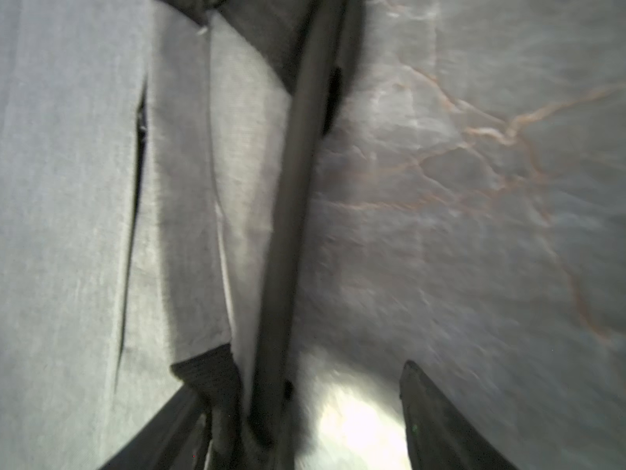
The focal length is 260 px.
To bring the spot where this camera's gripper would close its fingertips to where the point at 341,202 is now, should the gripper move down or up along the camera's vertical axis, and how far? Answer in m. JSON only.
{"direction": "up", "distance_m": 0.062}

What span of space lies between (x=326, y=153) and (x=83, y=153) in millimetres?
177

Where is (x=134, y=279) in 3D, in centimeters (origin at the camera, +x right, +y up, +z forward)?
(-10.6, -2.4, 15.1)

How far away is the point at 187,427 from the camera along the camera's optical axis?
7.1 cm

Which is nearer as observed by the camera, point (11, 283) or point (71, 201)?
point (71, 201)

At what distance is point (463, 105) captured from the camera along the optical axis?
95 millimetres

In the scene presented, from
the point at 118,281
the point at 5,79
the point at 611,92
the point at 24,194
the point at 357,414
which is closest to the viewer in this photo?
the point at 611,92

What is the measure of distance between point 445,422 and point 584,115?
0.094m

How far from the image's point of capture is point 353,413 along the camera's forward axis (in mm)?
108

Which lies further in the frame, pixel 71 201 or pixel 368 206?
pixel 71 201

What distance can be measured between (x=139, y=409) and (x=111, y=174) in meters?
0.133

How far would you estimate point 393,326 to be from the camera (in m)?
0.103

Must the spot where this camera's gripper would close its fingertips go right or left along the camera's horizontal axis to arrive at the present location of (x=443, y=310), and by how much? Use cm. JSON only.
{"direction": "right", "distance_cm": 5.0}

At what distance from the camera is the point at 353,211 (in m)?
0.109

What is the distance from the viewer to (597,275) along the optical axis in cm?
8.2

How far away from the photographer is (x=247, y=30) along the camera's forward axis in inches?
4.22

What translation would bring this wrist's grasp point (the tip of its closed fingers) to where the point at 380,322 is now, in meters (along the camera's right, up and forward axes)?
(0.029, 0.018, 0.009)

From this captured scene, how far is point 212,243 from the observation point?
10.1 centimetres

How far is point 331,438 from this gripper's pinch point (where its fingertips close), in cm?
3.5

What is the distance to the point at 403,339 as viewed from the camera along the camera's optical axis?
0.101 m

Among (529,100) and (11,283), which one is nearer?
(529,100)

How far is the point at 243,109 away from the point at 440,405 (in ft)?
0.392

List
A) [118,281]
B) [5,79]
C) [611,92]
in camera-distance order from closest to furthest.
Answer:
[611,92]
[118,281]
[5,79]

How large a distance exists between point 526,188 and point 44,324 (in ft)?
0.979

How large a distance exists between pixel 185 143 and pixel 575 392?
150mm

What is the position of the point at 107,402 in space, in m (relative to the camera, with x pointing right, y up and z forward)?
(-0.128, -0.096, 0.158)

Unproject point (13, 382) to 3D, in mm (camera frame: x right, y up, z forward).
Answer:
(-242, -111, 204)
